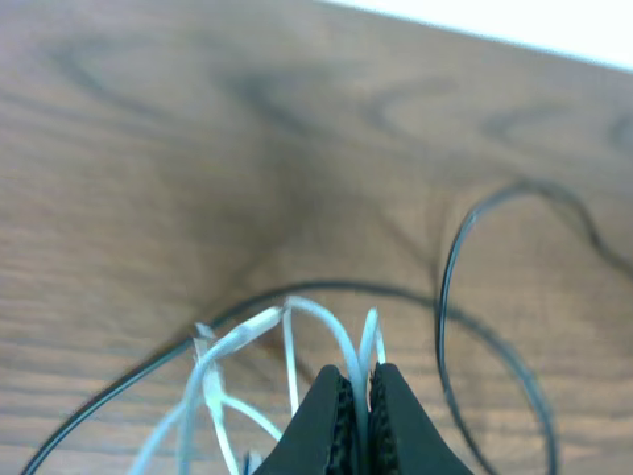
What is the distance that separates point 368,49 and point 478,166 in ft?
0.42

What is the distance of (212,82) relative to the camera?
11.66 inches

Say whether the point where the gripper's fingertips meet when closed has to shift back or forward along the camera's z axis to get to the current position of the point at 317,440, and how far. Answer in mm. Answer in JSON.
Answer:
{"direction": "back", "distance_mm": 33}

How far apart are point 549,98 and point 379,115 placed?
17.7cm

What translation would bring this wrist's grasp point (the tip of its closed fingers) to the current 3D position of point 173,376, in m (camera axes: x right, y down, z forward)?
(-0.084, 0.041, 0.142)

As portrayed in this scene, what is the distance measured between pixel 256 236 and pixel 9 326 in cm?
13.2

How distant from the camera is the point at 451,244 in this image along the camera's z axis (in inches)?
11.86

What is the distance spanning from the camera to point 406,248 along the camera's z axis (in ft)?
0.96

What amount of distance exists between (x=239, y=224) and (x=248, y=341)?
0.231ft

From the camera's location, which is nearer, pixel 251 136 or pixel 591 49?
pixel 251 136

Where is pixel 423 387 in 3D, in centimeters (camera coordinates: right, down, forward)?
(6.8, 9.4, 26.5)

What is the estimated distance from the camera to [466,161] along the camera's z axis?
0.33 m

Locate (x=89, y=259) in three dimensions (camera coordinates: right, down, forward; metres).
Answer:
(-0.123, 0.012, 0.246)

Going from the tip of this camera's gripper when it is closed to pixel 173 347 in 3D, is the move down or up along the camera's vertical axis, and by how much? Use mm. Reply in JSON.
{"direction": "down", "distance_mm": 26}

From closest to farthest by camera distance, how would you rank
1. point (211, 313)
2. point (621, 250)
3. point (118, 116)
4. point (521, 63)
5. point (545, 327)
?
1. point (211, 313)
2. point (118, 116)
3. point (545, 327)
4. point (621, 250)
5. point (521, 63)

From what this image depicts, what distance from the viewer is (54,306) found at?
235 mm

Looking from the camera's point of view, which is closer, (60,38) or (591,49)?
(60,38)

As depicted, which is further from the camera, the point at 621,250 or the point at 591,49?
the point at 591,49

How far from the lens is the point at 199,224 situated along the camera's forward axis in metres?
0.27

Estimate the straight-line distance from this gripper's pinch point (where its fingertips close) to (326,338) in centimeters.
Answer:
16.8

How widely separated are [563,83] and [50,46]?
1.351ft

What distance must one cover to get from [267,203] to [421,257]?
111mm

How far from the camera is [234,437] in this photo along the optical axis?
0.23m

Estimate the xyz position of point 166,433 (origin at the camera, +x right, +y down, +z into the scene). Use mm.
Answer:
(-77, 101, 228)

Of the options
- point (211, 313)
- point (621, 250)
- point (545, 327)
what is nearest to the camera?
point (211, 313)

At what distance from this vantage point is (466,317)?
11.28 inches

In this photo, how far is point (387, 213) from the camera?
29.7cm
